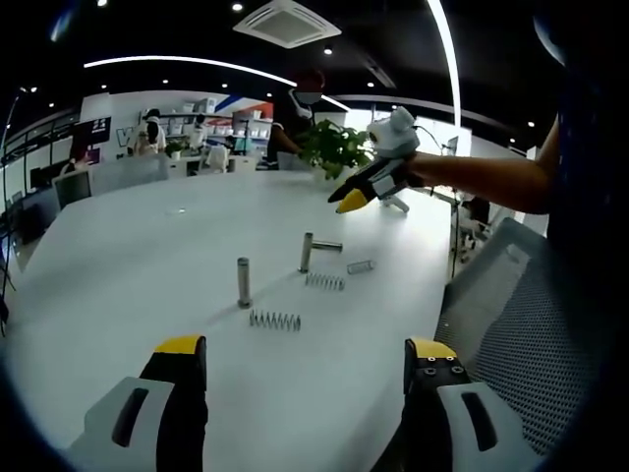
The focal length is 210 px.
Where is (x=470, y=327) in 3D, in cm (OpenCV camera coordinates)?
(19.6, 10.5, 18.7)

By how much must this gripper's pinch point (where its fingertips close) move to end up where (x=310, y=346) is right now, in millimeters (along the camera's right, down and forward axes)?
(-6, 39, 64)

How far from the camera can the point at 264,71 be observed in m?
3.223

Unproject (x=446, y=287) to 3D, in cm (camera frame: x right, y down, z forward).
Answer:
(24.5, 8.1, 31.7)

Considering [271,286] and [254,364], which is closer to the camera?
[254,364]

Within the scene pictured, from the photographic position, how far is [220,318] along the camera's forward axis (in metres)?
0.192

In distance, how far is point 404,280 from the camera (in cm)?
30.8

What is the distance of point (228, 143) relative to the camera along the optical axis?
376.4cm

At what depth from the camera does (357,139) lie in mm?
776

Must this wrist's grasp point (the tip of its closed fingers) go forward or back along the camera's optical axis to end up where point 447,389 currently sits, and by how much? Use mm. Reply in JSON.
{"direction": "back", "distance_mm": 63}

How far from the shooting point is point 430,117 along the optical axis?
3844 millimetres

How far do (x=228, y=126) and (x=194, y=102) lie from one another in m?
1.091

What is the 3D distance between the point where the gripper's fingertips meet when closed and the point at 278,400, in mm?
68

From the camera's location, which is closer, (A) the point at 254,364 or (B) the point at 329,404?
(B) the point at 329,404

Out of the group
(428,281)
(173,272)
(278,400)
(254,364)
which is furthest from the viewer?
(428,281)

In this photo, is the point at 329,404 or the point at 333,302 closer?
the point at 329,404

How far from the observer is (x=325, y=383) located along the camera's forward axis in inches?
5.65

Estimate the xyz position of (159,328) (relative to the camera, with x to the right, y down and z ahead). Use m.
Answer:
(-0.154, 0.086, 0.154)

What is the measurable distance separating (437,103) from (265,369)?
5.556 metres

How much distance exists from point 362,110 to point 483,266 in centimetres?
605.3

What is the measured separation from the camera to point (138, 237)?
0.305 metres

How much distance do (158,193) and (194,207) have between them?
0.997ft

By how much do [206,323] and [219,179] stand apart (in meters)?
0.923

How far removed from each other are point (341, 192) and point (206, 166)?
8.977 ft

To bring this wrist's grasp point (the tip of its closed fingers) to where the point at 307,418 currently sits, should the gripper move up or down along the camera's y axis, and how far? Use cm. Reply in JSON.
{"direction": "down", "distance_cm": 7.0}

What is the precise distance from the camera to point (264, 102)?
425.9 centimetres

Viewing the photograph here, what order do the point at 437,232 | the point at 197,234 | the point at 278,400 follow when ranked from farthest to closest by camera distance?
the point at 437,232 → the point at 197,234 → the point at 278,400
